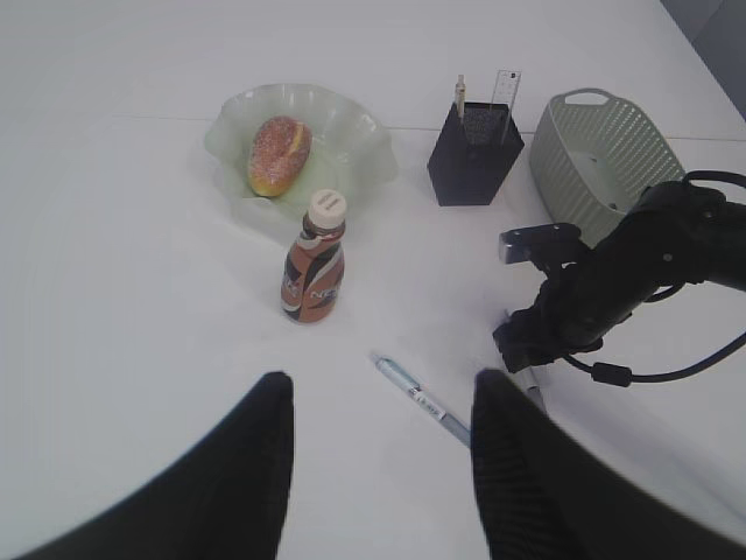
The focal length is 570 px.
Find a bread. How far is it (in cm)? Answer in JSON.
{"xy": [281, 151], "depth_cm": 64.6}
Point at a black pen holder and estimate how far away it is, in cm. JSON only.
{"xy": [470, 163], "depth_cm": 66.6}
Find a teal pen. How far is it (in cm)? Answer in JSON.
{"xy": [387, 366], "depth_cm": 57.6}
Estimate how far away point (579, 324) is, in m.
0.492
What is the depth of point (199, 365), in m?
0.546
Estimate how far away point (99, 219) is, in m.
0.614
